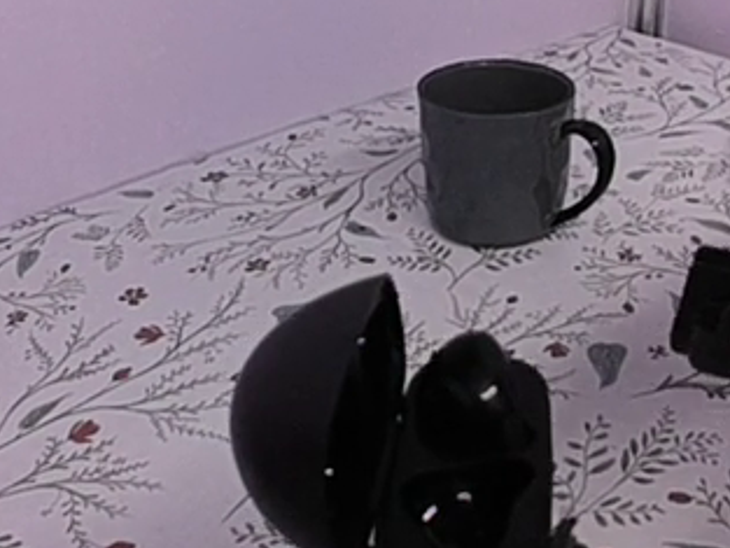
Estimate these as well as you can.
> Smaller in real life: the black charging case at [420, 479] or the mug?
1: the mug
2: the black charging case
2
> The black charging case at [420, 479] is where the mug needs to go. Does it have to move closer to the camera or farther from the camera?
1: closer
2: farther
1
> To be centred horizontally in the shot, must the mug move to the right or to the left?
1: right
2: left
2
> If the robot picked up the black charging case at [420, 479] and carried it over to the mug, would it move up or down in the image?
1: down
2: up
2
